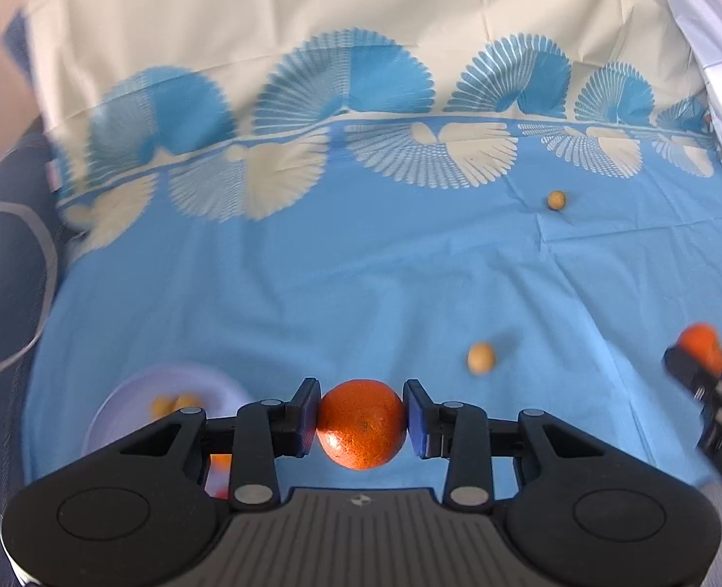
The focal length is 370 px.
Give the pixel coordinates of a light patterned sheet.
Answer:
(720, 92)

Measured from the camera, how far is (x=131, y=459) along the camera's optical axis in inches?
2.46

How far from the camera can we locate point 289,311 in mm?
371

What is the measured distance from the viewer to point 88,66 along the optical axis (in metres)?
0.347

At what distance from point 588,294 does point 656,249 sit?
0.572ft

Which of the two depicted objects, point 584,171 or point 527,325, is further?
point 584,171

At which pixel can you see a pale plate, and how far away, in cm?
[127, 398], 29.7 cm

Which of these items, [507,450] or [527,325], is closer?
[507,450]

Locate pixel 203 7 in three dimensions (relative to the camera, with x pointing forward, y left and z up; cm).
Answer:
(35.6, 21.7, 39.4)

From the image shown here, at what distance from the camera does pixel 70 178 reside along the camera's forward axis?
42.8 centimetres

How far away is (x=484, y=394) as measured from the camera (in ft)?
1.017

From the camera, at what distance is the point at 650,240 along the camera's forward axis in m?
0.404

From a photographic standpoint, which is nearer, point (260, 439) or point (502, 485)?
point (260, 439)

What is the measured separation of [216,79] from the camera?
0.436 meters

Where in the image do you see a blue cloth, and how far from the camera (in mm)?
(324, 275), 394 mm

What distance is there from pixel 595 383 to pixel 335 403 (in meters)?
0.300

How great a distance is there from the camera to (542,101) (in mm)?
521

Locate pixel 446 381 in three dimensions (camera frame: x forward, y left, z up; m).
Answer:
(0.321, -0.078, -0.079)

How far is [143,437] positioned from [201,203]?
0.447m

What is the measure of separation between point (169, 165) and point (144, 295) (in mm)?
244

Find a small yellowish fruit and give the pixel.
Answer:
(482, 357)
